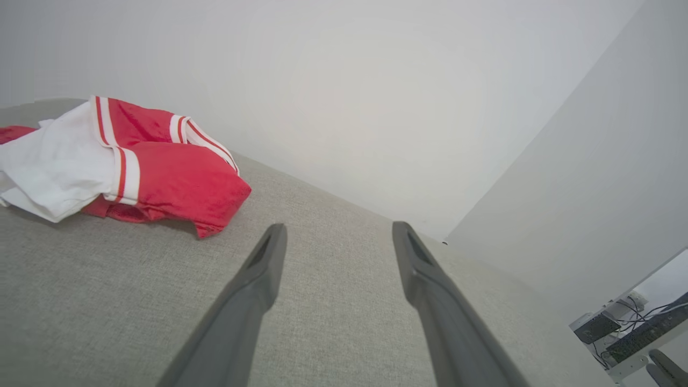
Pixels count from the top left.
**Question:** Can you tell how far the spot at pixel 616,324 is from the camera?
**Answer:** 130.5 cm.

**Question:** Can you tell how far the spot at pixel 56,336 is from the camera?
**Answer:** 15.0 cm.

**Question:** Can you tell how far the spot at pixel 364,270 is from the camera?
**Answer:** 33.2 cm.

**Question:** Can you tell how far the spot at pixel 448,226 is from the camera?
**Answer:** 79.8 cm.

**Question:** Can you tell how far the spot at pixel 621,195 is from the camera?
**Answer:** 81.4 cm.

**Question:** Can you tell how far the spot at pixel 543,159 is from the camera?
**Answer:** 75.9 cm.

